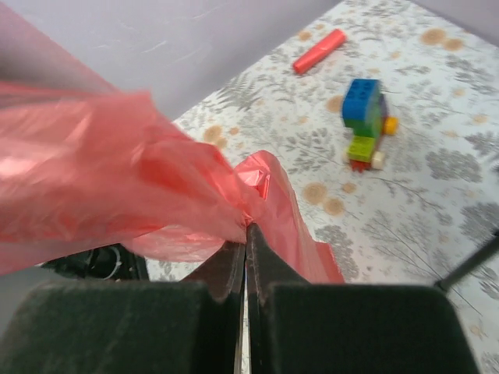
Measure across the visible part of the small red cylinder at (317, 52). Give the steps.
Physical size ≈ 12.0 cm
Edges: (295, 70), (343, 32)
Apparent size = sqrt((343 - 295)^2 + (70 - 32)^2) = 61 px
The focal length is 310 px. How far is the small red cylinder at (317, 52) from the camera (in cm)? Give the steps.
Distance from the camera = focal length * physical size / apparent size = 310 * 12.0 / 61 = 61.0 cm
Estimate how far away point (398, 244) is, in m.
0.413
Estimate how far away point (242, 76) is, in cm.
70.9
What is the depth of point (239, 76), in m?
0.714
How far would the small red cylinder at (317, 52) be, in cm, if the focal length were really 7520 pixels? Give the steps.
Distance from the camera = focal length * physical size / apparent size = 7520 * 12.0 / 61 = 1479.3 cm
